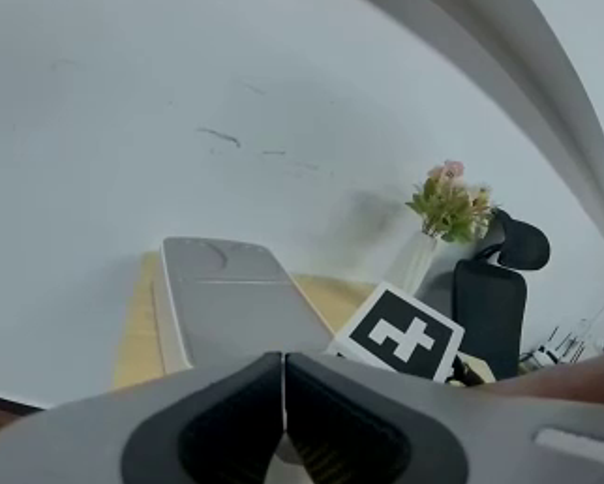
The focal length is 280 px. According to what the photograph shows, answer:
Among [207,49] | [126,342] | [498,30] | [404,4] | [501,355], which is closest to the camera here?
[126,342]

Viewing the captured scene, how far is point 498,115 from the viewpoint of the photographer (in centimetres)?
69.0

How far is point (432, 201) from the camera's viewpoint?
0.531m

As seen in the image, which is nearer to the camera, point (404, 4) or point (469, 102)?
point (404, 4)

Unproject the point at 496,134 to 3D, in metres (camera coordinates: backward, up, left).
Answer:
(-0.717, 0.309, -0.580)

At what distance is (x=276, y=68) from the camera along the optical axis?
44.9cm

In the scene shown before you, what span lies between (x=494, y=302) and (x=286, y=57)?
94.0 cm

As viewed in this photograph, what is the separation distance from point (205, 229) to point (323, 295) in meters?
0.295

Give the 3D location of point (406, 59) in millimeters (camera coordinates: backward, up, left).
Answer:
(-524, 391, -231)

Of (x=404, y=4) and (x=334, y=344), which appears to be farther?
(x=404, y=4)

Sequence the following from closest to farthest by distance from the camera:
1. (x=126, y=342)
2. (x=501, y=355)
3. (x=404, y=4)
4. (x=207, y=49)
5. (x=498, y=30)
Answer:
1. (x=126, y=342)
2. (x=207, y=49)
3. (x=404, y=4)
4. (x=498, y=30)
5. (x=501, y=355)

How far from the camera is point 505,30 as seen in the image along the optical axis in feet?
1.743

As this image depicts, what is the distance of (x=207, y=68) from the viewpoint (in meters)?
0.410

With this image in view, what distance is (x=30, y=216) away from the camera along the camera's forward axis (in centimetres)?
39.8

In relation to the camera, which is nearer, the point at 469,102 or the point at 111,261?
the point at 111,261

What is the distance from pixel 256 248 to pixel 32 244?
44.7cm

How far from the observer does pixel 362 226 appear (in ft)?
2.223

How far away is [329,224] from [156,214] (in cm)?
36.6

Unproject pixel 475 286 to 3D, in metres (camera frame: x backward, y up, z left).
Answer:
(-0.791, -0.139, -0.525)

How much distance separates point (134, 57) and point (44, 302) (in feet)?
1.758

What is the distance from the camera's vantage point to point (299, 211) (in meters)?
0.597

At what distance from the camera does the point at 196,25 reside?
37.0 centimetres

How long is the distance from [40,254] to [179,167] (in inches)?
13.32
